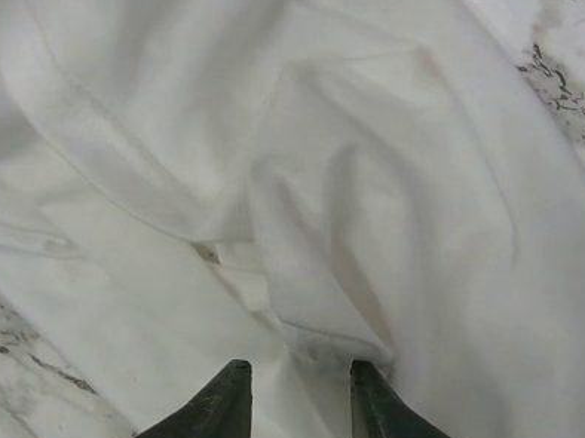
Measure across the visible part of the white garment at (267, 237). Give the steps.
Actual span ≈ 15.7 cm
Opposite edges: (98, 390), (489, 39)
Apparent span = √((489 − 98)² + (390 − 39)²) = 525 px
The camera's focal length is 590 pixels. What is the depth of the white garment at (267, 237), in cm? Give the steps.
Distance from the camera = focal length × actual span ÷ apparent span = 590 × 15.7 ÷ 525 = 17.6 cm
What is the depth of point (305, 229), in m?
0.158
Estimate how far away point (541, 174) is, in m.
0.147
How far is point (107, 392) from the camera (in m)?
0.192
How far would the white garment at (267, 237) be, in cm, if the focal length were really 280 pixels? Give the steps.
Distance from the camera = focal length × actual span ÷ apparent span = 280 × 15.7 ÷ 525 = 8.4 cm
